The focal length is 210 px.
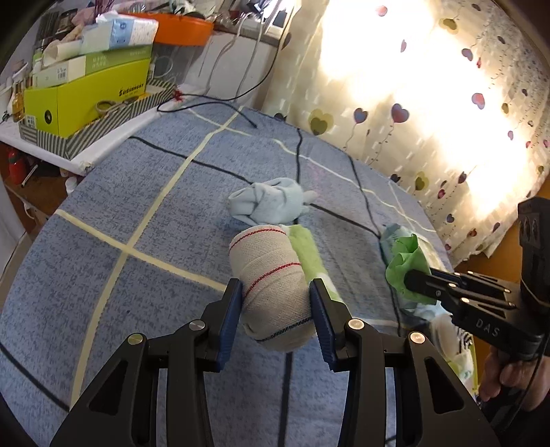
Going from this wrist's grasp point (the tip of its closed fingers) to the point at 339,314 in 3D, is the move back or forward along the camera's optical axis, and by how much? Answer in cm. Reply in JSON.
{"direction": "back", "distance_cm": 4.5}

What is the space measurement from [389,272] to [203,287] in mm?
168

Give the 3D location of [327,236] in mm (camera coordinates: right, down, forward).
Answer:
(74, 8, 282)

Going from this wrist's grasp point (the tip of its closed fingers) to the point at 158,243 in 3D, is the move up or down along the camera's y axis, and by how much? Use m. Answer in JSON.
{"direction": "up", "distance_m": 0.023}

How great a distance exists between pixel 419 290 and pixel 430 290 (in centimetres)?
1.2

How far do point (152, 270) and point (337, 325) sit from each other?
0.152 metres

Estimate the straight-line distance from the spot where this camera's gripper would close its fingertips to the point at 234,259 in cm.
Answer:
2.9

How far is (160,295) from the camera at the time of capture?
0.485 feet

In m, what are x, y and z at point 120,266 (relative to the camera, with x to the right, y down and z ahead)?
(-0.130, 0.030, 0.144)

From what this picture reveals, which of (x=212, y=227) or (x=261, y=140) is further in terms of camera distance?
(x=261, y=140)

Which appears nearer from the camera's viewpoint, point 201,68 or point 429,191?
point 201,68

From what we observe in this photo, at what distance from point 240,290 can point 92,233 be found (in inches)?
6.18

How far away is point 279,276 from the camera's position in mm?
116

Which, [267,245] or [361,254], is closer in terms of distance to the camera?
[267,245]

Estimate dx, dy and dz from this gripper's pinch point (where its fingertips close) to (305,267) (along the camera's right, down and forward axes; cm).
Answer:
(2.8, -0.4, 4.7)

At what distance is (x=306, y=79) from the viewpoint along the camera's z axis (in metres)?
0.445

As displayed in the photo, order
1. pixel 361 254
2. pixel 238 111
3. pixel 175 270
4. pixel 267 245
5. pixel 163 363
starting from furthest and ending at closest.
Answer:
pixel 238 111 → pixel 361 254 → pixel 175 270 → pixel 267 245 → pixel 163 363

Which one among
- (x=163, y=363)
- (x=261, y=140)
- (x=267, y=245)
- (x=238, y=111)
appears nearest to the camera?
(x=163, y=363)

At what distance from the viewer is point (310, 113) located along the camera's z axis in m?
0.508

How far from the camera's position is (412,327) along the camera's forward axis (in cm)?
23.5

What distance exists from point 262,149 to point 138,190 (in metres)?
0.229

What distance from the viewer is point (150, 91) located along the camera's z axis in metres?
0.370

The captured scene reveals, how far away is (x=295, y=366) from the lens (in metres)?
0.155

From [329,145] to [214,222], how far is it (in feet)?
1.427

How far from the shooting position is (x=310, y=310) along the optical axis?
10.9 cm

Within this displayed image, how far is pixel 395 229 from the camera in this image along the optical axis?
306 millimetres

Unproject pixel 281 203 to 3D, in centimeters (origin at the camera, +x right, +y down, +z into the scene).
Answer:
(0.9, -2.8, 22.0)
